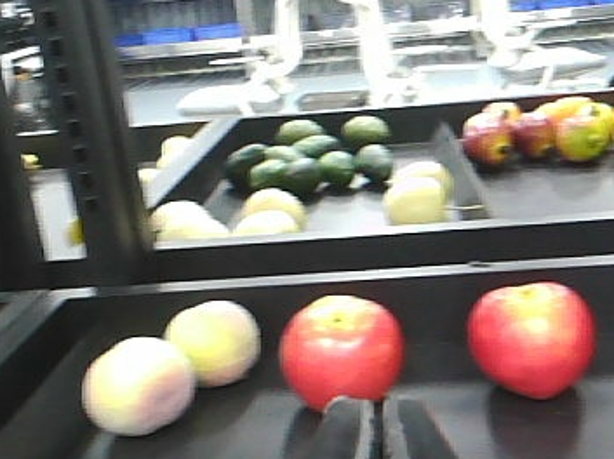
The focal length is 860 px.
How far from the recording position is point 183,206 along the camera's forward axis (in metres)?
1.07

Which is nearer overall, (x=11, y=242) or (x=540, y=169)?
(x=11, y=242)

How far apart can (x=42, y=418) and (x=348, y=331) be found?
26.9cm

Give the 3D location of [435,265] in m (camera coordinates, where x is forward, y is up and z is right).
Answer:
(0.884, -0.038, 0.133)

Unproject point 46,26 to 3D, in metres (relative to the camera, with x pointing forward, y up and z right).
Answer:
(0.791, 0.179, -0.229)

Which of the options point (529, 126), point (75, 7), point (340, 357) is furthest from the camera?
point (529, 126)

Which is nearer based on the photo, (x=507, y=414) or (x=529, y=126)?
(x=507, y=414)

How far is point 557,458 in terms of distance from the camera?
0.60m

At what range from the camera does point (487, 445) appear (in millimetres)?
639

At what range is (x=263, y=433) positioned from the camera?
2.261ft

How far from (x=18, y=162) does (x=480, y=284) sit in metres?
0.48

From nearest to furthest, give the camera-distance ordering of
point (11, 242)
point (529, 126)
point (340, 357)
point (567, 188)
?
point (340, 357) < point (11, 242) < point (567, 188) < point (529, 126)

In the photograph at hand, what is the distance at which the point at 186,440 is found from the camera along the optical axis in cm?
69.4

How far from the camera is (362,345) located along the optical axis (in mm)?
672

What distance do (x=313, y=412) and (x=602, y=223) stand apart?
368 mm

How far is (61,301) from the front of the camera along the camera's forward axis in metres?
0.84

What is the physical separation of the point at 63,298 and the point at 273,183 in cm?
51.7

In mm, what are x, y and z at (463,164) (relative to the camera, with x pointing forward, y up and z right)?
(1168, 89, 213)

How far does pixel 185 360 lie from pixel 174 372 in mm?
19

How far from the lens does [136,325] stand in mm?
838

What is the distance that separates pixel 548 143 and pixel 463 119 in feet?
0.85

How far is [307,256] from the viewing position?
35.98 inches

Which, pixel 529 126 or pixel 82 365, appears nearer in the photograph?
pixel 82 365
